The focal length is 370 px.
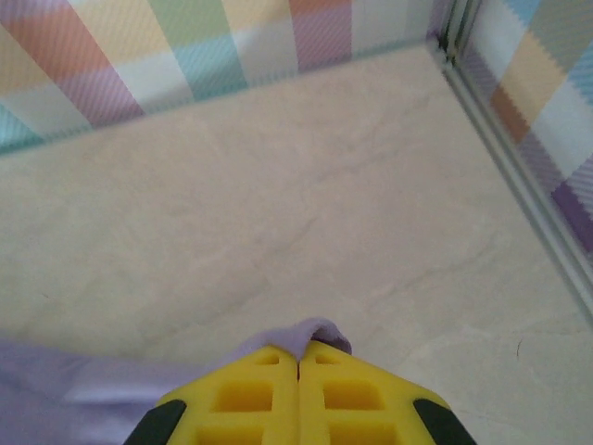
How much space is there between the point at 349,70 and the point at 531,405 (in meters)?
0.48

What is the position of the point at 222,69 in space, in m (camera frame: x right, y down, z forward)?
(-0.106, -0.235, 0.553)

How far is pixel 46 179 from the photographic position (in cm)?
53.5

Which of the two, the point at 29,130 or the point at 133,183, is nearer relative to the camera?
the point at 133,183

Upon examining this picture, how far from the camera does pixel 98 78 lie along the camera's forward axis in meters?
0.52

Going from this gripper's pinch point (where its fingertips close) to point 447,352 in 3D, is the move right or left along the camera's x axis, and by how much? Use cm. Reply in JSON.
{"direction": "right", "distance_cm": 15.7}

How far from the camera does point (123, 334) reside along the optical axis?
16.46 inches

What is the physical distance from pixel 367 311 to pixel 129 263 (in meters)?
0.30

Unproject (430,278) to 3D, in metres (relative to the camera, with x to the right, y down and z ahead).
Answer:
(0.153, 0.061, 0.403)

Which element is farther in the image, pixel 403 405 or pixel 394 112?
pixel 394 112

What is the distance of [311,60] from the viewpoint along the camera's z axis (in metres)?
0.57

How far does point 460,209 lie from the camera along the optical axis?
0.43 m

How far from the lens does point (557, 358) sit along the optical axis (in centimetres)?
35.4

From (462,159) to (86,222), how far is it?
1.657 ft

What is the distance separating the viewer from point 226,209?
1.553 feet

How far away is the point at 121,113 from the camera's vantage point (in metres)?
0.58

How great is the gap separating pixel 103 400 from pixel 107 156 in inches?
13.32

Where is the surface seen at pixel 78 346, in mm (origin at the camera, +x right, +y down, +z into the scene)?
(-248, 142, 418)

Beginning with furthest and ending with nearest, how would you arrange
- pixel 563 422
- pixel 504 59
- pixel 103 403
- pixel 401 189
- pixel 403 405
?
pixel 504 59, pixel 401 189, pixel 103 403, pixel 563 422, pixel 403 405

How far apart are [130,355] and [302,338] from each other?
0.39 m

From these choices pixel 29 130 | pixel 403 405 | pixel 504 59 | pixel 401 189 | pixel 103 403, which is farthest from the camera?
pixel 29 130

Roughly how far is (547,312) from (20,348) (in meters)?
0.58

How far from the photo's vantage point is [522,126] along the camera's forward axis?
0.50 m

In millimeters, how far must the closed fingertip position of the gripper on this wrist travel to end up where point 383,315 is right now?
321

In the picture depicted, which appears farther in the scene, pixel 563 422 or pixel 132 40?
pixel 132 40

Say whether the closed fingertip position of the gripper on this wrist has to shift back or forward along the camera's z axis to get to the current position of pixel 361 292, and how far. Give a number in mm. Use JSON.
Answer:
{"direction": "forward", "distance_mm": 313}

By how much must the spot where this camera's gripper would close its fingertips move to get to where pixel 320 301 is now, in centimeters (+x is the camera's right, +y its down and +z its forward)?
(3.0, 5.2, 31.4)
